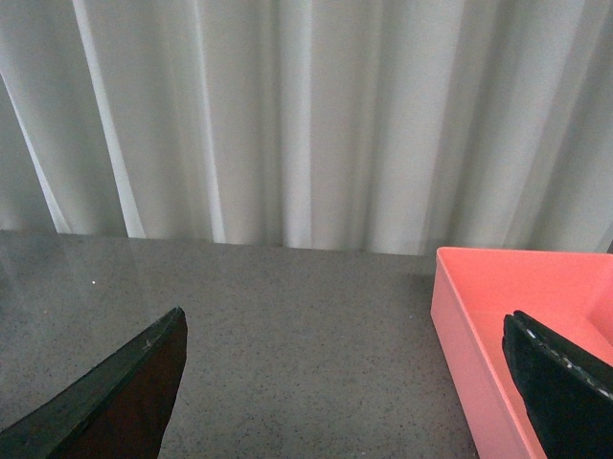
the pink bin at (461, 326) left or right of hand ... right
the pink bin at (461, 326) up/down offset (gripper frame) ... down 0.216 metres
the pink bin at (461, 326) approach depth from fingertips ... 0.224 metres
